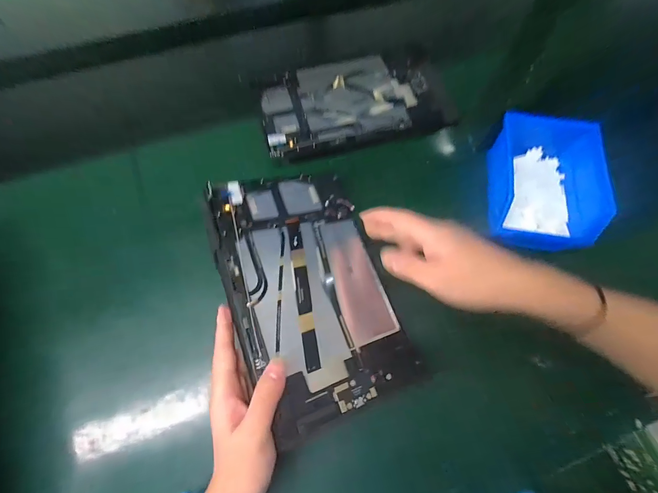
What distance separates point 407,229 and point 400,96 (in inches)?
10.32

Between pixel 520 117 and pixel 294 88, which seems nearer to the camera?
pixel 520 117

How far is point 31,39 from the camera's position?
1248 millimetres

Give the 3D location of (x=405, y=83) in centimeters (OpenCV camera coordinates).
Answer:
(11.0, -23.6, 45.6)

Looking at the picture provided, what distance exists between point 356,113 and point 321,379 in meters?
0.34

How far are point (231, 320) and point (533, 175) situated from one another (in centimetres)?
39.9

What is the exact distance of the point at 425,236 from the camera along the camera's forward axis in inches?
10.52

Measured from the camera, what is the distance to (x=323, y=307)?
0.30m

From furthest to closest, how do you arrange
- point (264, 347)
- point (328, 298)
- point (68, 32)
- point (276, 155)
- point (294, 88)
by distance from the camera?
point (68, 32) > point (294, 88) > point (276, 155) > point (328, 298) > point (264, 347)

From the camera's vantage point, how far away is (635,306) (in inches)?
9.43

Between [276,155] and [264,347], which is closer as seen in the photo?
[264,347]

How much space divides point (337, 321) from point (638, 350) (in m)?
0.24

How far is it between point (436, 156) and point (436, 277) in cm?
22.1

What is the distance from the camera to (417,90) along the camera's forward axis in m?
0.45

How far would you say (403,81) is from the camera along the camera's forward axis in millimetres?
457

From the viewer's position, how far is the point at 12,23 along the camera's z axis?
3.839 feet

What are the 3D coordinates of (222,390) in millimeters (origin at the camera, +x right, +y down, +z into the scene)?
(-83, 111, 244)

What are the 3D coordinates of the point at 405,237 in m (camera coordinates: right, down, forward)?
(0.067, -0.008, 0.279)

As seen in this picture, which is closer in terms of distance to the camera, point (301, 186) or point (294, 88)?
point (301, 186)

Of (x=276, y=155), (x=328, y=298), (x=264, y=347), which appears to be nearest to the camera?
(x=264, y=347)

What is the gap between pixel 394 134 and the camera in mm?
424

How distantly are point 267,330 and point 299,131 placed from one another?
26.8cm

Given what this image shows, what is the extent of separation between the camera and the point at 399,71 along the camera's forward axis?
0.46 metres
